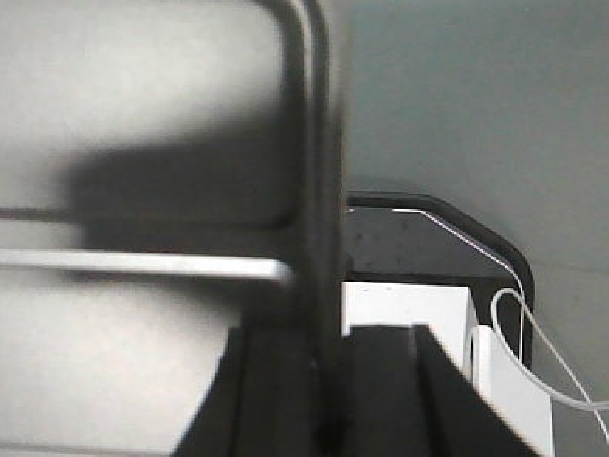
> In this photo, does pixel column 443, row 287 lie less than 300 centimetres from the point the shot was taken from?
yes
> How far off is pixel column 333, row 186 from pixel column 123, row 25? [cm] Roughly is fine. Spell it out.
four centimetres
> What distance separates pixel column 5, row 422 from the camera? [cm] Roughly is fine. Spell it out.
sixteen centimetres
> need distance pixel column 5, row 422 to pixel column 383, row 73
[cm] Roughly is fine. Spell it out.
ninety centimetres
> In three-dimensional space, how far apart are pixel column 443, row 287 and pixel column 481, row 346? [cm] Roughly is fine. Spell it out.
eleven centimetres
